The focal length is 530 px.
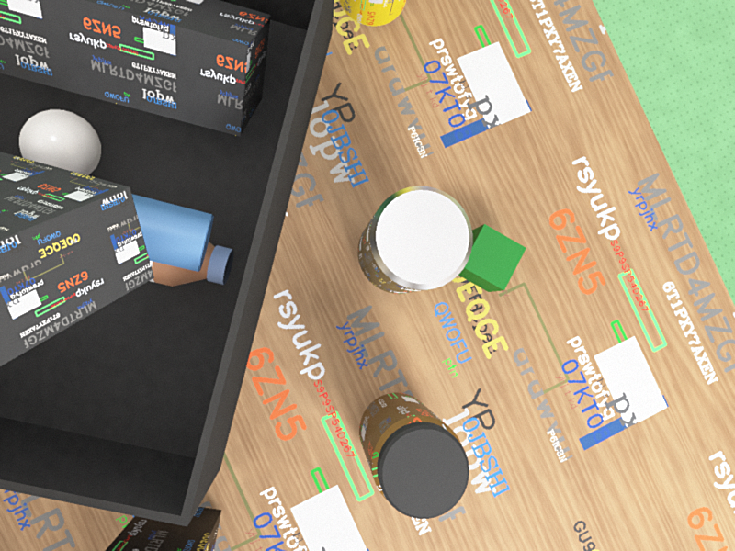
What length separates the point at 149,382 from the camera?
449mm

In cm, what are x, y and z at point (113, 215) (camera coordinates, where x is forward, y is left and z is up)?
(30.6, 14.7, 3.5)

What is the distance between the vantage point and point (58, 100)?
0.455 m

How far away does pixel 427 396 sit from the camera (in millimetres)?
475

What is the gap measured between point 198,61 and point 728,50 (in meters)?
1.706

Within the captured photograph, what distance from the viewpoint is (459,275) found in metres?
0.484

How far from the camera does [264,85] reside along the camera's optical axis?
474mm

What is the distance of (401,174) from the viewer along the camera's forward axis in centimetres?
48.5

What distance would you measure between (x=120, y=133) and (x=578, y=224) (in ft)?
1.379

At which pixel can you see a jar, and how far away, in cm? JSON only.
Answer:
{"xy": [413, 456], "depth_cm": 34.4}

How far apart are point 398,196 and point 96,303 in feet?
0.667

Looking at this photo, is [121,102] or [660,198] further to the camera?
[660,198]

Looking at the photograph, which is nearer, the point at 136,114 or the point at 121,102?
the point at 121,102

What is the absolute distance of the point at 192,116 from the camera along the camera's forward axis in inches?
16.35

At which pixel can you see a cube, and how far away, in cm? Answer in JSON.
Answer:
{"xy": [491, 259], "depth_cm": 44.6}

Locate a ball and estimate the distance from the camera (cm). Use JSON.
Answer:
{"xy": [61, 141], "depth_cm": 40.2}

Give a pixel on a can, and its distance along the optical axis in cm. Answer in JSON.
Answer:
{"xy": [415, 241], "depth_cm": 37.0}

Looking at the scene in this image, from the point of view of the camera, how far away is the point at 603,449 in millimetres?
488

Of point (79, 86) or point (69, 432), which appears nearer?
point (79, 86)

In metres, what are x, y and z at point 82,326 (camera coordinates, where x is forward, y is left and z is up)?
(0.446, 0.240, -0.043)

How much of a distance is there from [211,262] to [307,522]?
0.237 m
